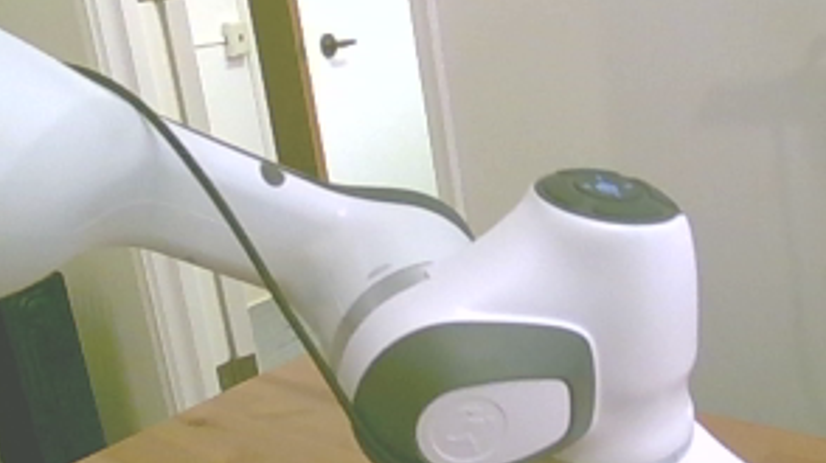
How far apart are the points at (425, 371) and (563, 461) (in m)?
0.108
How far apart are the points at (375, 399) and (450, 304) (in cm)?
5.1
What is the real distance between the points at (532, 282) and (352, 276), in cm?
9.4
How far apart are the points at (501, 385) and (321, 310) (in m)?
0.115
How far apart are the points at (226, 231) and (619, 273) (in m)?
0.191
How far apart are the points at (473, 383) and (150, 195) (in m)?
0.170
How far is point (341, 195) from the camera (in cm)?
56.0
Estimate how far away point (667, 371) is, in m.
0.504
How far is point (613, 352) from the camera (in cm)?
49.2
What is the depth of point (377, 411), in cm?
46.2
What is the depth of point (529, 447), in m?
0.478
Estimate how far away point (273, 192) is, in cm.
53.3
